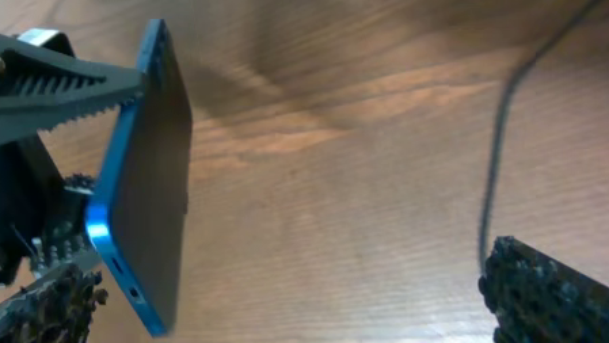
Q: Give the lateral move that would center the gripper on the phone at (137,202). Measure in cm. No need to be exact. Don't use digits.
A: left five centimetres
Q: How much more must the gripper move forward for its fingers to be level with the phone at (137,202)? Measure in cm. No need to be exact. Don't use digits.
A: seven centimetres
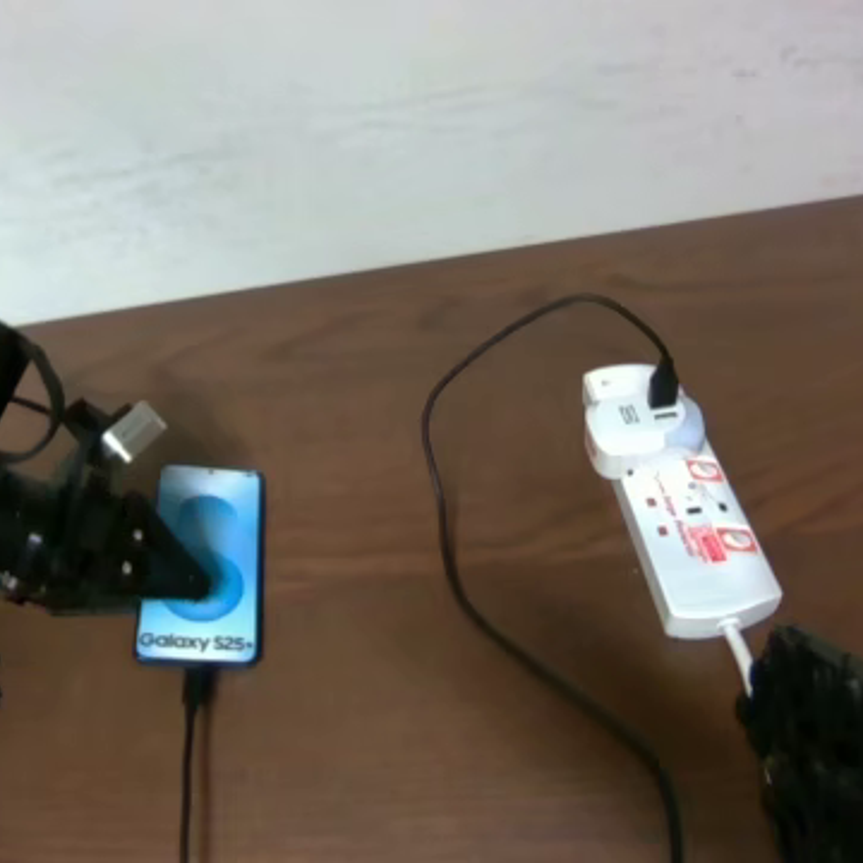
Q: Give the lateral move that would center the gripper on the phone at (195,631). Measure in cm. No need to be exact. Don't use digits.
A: left ten centimetres
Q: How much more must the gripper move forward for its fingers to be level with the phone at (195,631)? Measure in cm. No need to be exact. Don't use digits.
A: thirty-two centimetres
